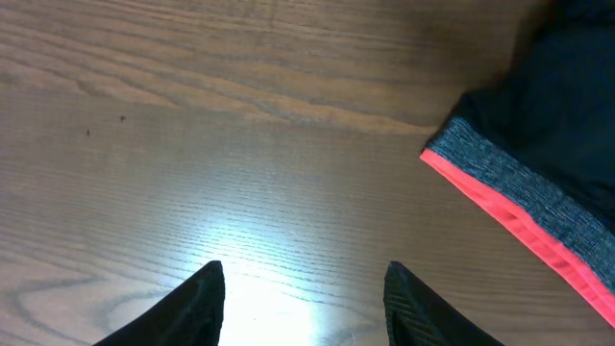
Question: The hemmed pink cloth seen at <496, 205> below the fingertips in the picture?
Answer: No

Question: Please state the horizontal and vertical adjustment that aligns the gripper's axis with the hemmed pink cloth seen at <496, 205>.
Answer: 0.169 m right, 0.070 m down

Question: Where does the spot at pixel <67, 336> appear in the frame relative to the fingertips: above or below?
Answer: Below

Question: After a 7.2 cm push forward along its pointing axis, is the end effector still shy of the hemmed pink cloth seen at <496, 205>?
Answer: Yes

